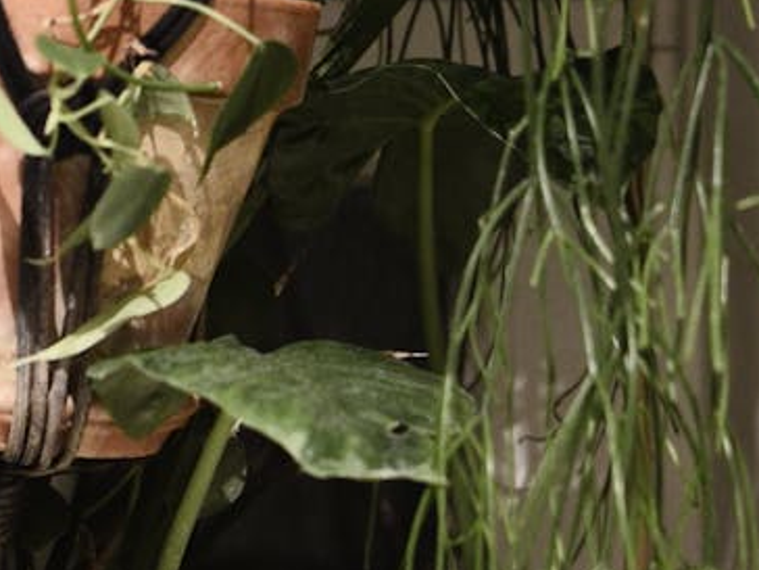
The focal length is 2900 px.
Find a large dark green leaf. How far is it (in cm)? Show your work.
Pixel: (447, 140)
Opposite edges: (267, 165), (655, 113)
Apparent size = √((655 − 267)² + (165 − 113)²) = 391 px
Real size ≈ 14.0 cm
Distance from the camera = focal length × real size ÷ apparent size = 2900 × 14.0 ÷ 391 = 103.8 cm
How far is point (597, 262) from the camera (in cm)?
91.9
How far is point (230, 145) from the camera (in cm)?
93.8
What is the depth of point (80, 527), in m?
1.04
